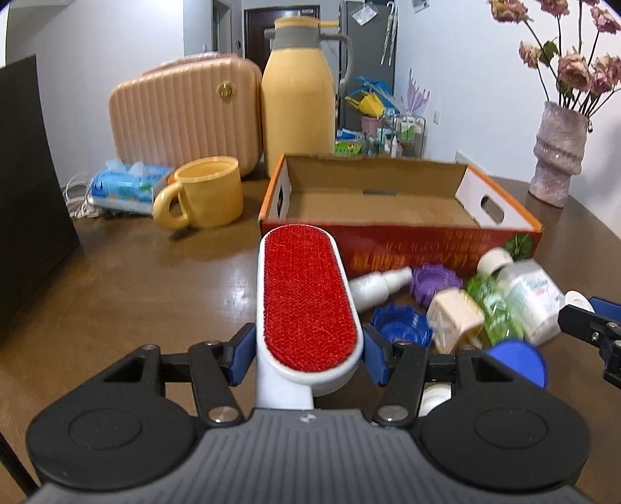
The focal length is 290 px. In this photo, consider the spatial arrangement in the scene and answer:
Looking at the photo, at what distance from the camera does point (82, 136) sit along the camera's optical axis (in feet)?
7.51

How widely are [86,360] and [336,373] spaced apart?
24.8cm

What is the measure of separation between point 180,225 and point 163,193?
0.06 metres

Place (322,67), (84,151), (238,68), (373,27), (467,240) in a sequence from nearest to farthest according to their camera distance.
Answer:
(467,240)
(238,68)
(322,67)
(373,27)
(84,151)

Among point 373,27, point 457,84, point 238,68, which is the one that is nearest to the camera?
point 238,68

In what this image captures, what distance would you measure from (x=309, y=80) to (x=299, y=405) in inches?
19.01

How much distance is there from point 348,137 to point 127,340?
2849 mm

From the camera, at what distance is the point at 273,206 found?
1.037 feet

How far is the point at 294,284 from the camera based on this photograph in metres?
0.16

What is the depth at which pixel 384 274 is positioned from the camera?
29.5 cm

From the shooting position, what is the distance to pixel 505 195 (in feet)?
1.10

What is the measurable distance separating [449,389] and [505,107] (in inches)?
49.43

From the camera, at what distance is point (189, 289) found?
0.954 feet

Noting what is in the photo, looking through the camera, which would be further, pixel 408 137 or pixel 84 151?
pixel 84 151

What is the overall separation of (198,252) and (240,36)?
457.2cm

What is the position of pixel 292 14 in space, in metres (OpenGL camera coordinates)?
(-0.260, 3.638, -3.184)

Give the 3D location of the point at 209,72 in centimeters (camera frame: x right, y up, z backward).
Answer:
(-16.9, 31.4, -39.6)

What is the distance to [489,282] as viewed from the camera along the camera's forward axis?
25.0 centimetres

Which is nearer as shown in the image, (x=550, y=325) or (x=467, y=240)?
(x=550, y=325)

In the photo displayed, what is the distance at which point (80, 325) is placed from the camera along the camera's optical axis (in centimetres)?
23.9

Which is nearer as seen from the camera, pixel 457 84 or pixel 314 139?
pixel 314 139

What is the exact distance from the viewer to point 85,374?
19.2 centimetres

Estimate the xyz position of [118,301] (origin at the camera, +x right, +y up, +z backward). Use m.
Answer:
(-0.214, -0.048, -0.271)
